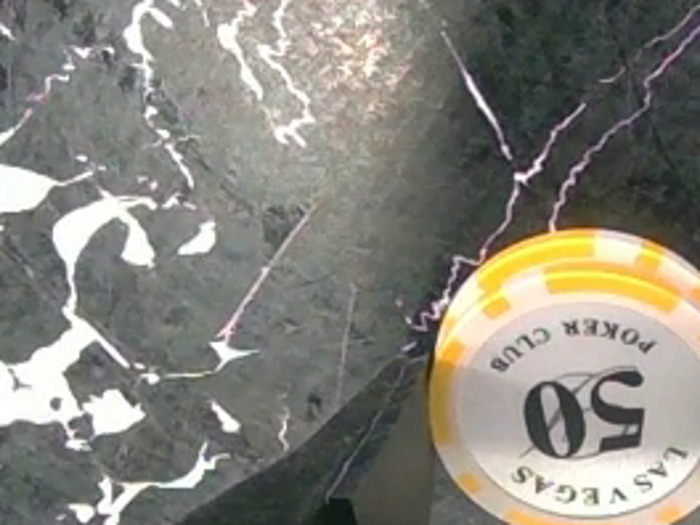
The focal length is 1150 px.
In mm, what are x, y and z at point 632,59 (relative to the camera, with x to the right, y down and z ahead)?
(33, -24, 130)

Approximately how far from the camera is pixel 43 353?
0.546 ft

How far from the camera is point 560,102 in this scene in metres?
0.14

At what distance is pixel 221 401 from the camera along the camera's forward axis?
0.16 m

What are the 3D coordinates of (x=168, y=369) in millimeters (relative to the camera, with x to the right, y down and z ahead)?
(-23, 14, 163)

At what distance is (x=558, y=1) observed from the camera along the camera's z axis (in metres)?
0.13

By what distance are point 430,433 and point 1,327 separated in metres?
0.06

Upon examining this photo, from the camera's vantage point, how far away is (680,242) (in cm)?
13.9

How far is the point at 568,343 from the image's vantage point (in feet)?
0.44

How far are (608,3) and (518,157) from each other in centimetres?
2.2

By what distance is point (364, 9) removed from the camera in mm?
135

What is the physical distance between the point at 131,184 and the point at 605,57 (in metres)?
0.06

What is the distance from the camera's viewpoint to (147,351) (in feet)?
0.53

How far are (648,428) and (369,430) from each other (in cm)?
4.0

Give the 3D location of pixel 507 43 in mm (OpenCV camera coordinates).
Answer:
(19, -25, 133)

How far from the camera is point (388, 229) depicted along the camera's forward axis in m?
0.15

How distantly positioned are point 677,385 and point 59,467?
89 mm

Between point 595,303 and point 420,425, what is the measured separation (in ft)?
0.08
